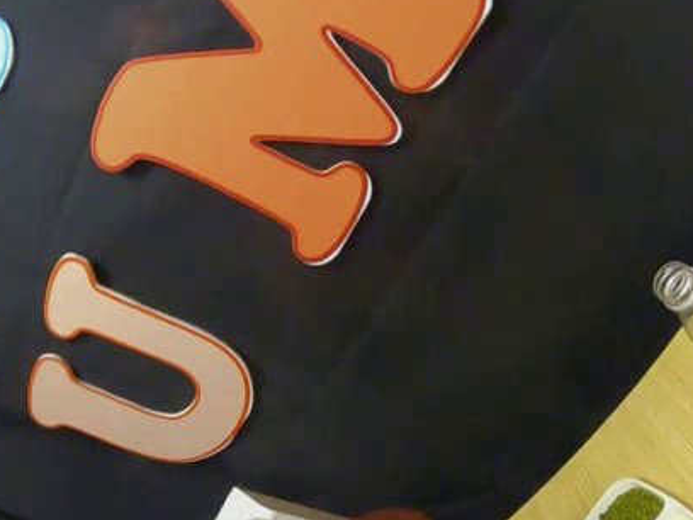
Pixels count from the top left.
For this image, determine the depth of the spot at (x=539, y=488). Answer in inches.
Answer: 25.7 inches
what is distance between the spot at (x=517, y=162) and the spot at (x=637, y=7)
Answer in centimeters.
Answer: 23.1 centimeters
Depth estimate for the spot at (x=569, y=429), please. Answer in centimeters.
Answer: 61.2 centimeters
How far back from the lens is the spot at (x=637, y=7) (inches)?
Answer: 16.9 inches
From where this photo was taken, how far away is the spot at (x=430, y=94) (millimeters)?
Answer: 482 millimeters
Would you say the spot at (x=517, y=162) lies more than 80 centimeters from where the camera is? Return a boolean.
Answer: false
